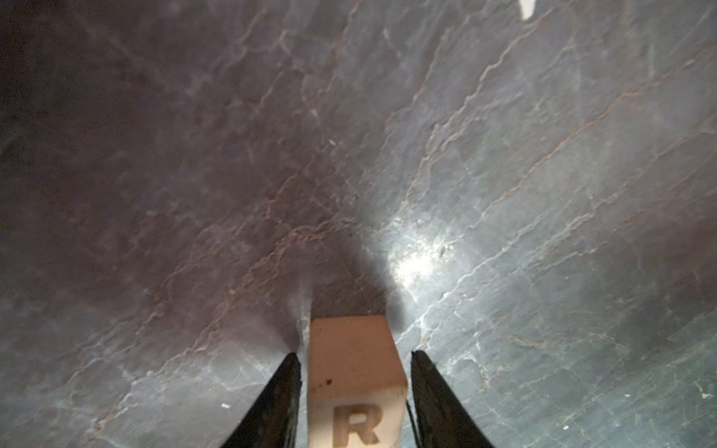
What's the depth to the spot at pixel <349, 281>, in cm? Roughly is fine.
The spot at pixel <349, 281> is at a depth of 9 centimetres.
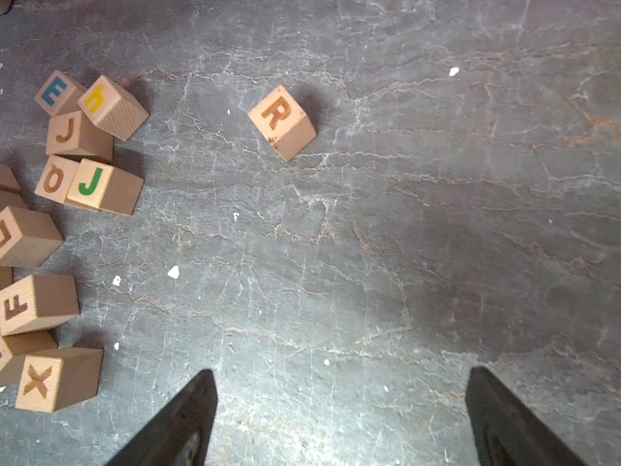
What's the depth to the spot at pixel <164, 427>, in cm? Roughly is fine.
The spot at pixel <164, 427> is at a depth of 8 centimetres.
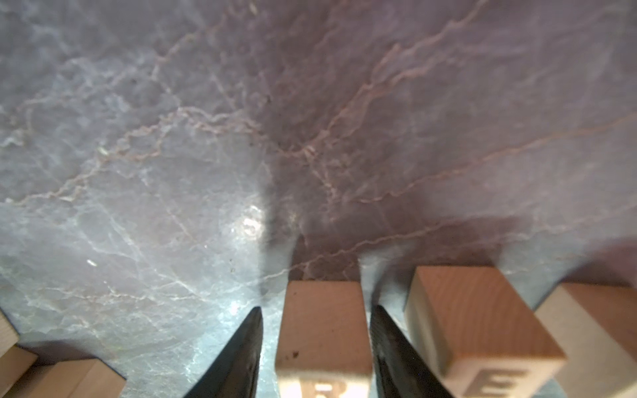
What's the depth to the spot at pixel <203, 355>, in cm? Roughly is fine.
The spot at pixel <203, 355> is at a depth of 13 centimetres.
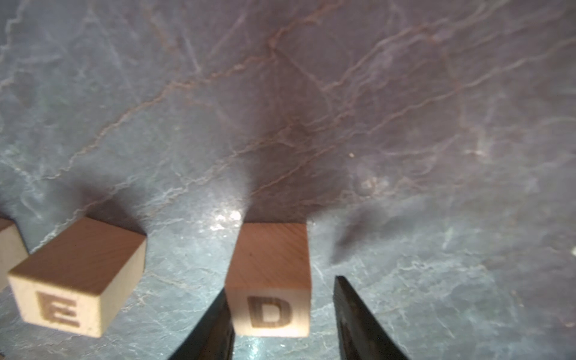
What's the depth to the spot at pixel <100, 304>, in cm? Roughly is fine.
The spot at pixel <100, 304> is at a depth of 8 centimetres.
